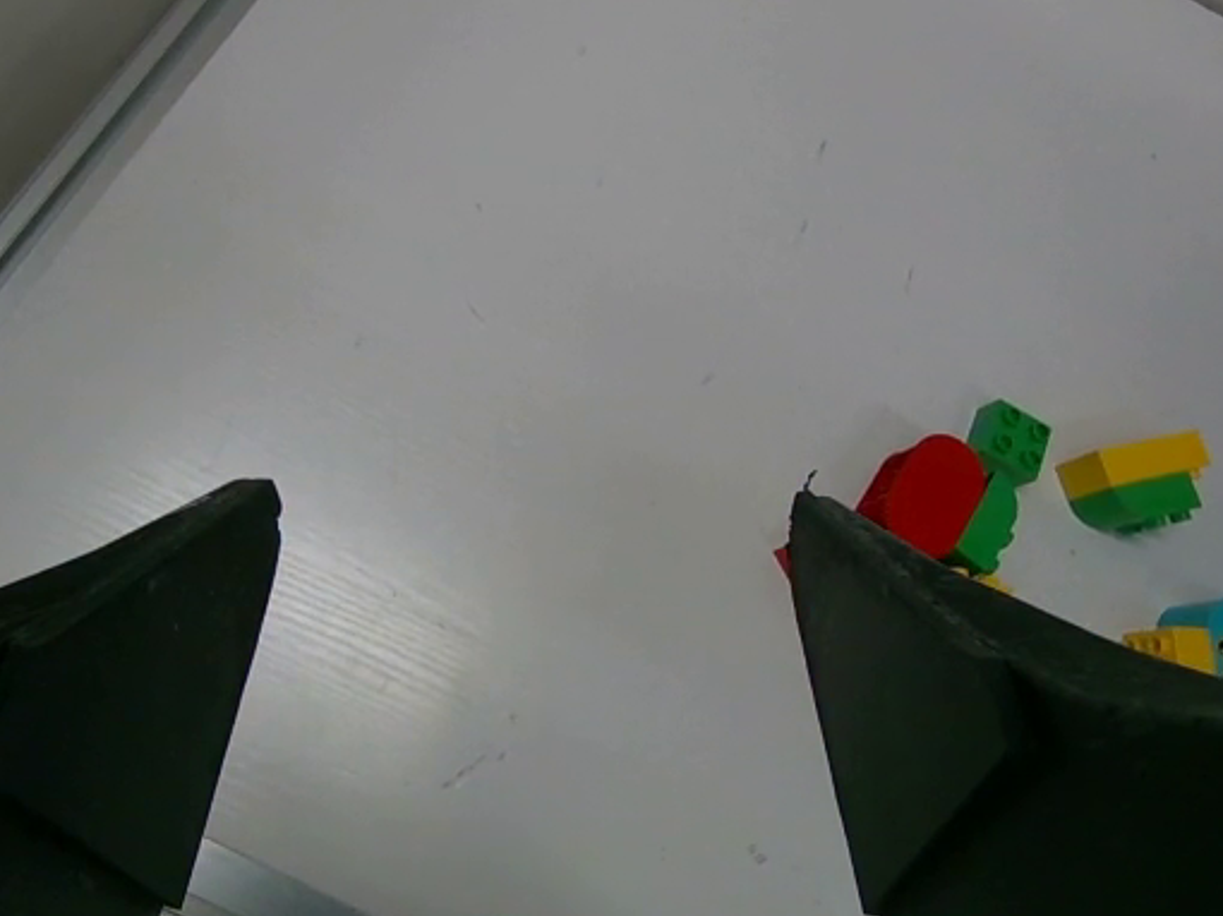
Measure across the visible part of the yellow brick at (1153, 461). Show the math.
Physical size: about 7.2 cm
Edges: (1061, 479), (1207, 451)
Size in pixels = sqrt((1207 - 1061)^2 + (479 - 451)^2) = 149 px
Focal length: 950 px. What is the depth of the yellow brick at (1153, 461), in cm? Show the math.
Depth = focal length * physical size / size in pixels = 950 * 7.2 / 149 = 45.9 cm
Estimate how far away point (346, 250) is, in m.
0.44
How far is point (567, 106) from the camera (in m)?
0.49
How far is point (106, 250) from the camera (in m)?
0.42
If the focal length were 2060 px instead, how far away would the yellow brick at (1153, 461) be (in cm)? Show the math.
Depth = focal length * physical size / size in pixels = 2060 * 7.2 / 149 = 99.5 cm
